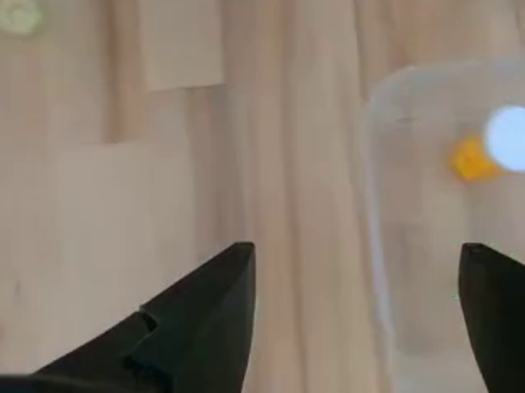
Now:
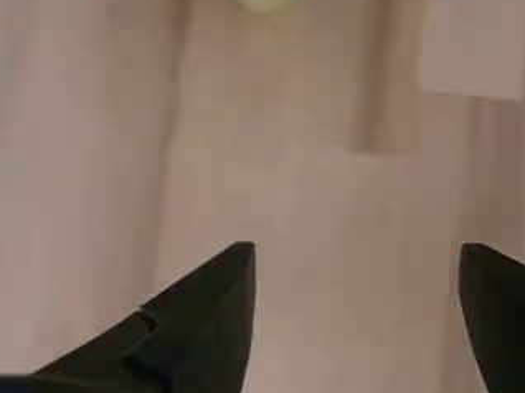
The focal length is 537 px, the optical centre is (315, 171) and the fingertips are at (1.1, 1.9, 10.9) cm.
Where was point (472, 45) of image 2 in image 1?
[181, 49]
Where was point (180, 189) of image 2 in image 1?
out of view
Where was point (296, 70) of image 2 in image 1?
[53, 87]
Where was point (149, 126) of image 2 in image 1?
out of view
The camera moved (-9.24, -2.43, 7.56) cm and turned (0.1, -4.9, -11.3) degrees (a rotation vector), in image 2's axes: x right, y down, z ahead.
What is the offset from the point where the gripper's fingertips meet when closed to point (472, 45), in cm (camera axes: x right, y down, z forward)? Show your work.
Same point in image 1: (181, 49)
Lens distortion: small
Corrected for the turn = (181, 49) rotated by (-0.1, 4.9, 11.3) degrees = (254, 33)
Parallax in x = 254 - 472 = -218 px
Pixels from centre = 254 - 315 = -61 px
Depth = (focal length * move right - pixels from centre * move ahead) / parallax = (537 * (-9.24) - (-61) * 7.56) / (-218) = (-4961.88 - (-461.16)) / (-218) = -4500.72 / (-218) = 20.6 cm
Right of the camera = (x - centre x) * depth / focal length = (472 - 315) * 20.6 / 537 = 6.0 cm
Down from the camera = (y - centre y) * depth / focal length = (45 - 171) * 20.6 / 537 = -4.8 cm
Offset = (right, down, depth) - fingertips = (6.0, -4.8, 20.6) - (1.1, 1.9, 10.9) = (4.9, -6.7, 9.7) cm
Would closing now pinch that exact spot? no
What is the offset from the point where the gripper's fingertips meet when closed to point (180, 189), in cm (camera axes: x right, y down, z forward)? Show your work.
Same point in image 1: out of view, so can't triangulate
Depth ≈ 20.7 cm
Right of the camera = (x - centre x) * depth / focal length = (180 - 315) * 20.7 / 537 = -5.2 cm
Down from the camera = (y - centre y) * depth / focal length = (189 - 171) * 20.7 / 537 = 0.7 cm
Offset = (right, down, depth) - fingertips = (-5.2, 0.7, 20.7) - (1.1, 1.9, 10.9) = (-6.3, -1.2, 9.8) cm
Would closing now pinch that exact spot? no
